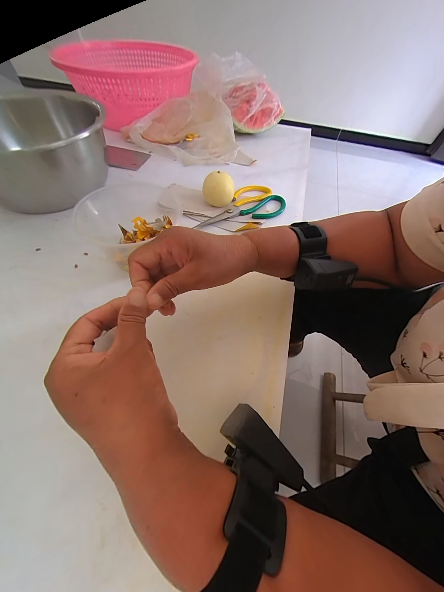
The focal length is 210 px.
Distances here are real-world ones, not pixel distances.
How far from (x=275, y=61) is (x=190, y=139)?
395 mm

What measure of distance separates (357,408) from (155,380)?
72.9cm

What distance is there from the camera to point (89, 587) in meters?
0.160

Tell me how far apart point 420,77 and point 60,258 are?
180.7cm

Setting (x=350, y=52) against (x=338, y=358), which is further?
(x=350, y=52)

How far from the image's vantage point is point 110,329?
0.590 ft

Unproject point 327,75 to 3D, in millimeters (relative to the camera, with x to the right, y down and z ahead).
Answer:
(436, -911, 869)

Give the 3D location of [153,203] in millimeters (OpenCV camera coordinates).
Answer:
(-135, -183, 416)

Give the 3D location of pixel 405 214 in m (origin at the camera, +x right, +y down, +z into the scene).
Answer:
(0.208, -0.093, 0.239)

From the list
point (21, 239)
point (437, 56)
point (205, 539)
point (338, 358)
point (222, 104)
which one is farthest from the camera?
point (437, 56)

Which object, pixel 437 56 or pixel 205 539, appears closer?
pixel 205 539

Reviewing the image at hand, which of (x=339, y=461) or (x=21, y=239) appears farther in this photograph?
(x=339, y=461)

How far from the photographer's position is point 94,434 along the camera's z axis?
0.124 meters

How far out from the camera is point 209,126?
1.590 ft

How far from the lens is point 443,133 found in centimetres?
124.8

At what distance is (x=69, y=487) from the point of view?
19.0cm

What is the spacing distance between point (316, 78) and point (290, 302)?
1.059 meters

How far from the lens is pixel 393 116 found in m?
1.168

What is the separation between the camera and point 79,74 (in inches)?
17.61

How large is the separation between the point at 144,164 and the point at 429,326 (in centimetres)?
57.0

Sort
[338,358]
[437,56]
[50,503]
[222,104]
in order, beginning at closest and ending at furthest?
[50,503] < [222,104] < [338,358] < [437,56]

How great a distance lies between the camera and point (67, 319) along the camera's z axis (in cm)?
28.2

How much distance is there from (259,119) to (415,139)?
55.46 inches
